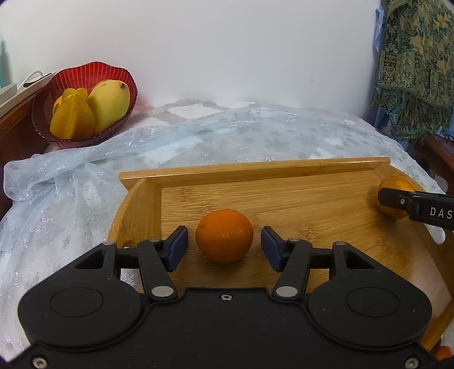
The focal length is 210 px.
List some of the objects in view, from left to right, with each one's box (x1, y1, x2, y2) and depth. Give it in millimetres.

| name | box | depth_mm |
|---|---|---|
| clear plastic tablecloth | [0, 100, 442, 360] | 191 |
| yellow mango | [50, 98, 78, 139] | 243 |
| yellow mango | [87, 80, 130, 135] | 281 |
| wooden tray | [108, 158, 454, 349] | 208 |
| orange fruit | [196, 209, 253, 263] | 137 |
| orange fruit | [375, 176, 415, 220] | 170 |

